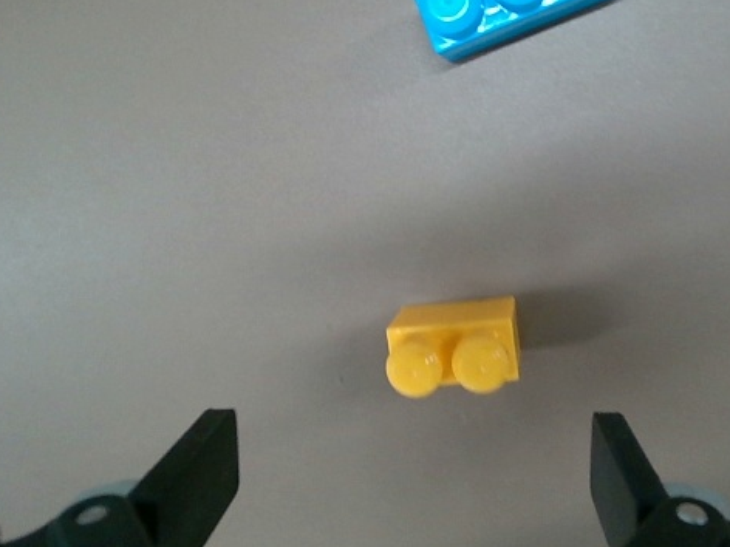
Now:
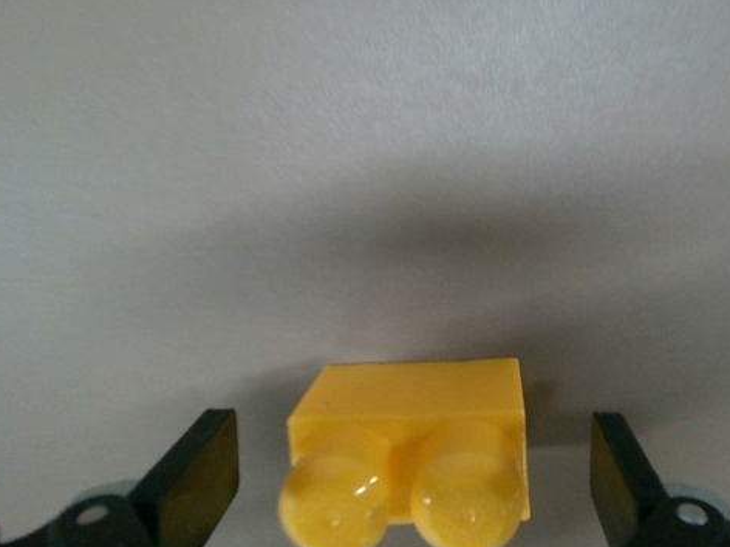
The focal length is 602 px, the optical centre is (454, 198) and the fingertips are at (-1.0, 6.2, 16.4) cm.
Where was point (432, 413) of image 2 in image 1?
[462, 323]
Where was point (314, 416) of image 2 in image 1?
[400, 327]
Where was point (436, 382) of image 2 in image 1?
[465, 309]
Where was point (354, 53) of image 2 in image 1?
[406, 125]
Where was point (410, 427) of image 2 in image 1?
[451, 331]
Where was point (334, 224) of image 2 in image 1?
[402, 224]
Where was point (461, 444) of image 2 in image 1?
[477, 337]
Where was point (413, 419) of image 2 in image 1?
[452, 327]
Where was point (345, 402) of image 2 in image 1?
[416, 320]
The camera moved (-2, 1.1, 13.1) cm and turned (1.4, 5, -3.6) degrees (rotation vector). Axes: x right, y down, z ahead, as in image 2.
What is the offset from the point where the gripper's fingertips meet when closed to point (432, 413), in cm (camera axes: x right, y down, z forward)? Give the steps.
In image 1: (462, 323)
Lens distortion: small
Without the rotation = (462, 323) rotated by (-1.4, -5, 3.6) degrees = (401, 337)
Shift in y = 337 − 413 = -76 px
Pixels from centre = 337 − 198 = 139 px
Depth = (focal length × move down − pixels from centre × move ahead) / shift = (602 × 1.1 − 139 × 13.1) / (-76) = (662.2 − 1820.9) / (-76) = -1158.7 / (-76) = 15.2 cm
Right of the camera = (x − centre x) × depth / focal length = (432 − 454) × 15.2 / 602 = -0.6 cm
Down from the camera = (y − centre y) × depth / focal length = (413 − 198) × 15.2 / 602 = 5.4 cm
From the fingertips = (right, down, depth) − fingertips = (-0.6, 5.4, 15.2) − (-1.0, 6.2, 16.4) = (0.4, -0.8, -1.2) cm
Between the fingers? yes
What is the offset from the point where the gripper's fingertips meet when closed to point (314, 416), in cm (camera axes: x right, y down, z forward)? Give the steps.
In image 1: (400, 327)
Lens distortion: small
Without the rotation = (400, 327) rotated by (-1.4, -5, 3.6) degrees = (337, 339)
Shift in y = 339 − 416 = -77 px
Pixels from centre = 339 − 198 = 141 px
Depth = (focal length × move down − pixels from centre × move ahead) / shift = (602 × 1.1 − 141 × 13.1) / (-77) = (662.2 − 1847.1) / (-77) = -1184.9 / (-77) = 15.4 cm
Right of the camera = (x − centre x) × depth / focal length = (314 − 454) × 15.4 / 602 = -3.6 cm
Down from the camera = (y − centre y) × depth / focal length = (416 − 198) × 15.4 / 602 = 5.6 cm
From the fingertips = (right, down, depth) − fingertips = (-3.6, 5.6, 15.4) − (-1.0, 6.2, 16.4) = (-2.6, -0.6, -1.0) cm
Between the fingers? maybe
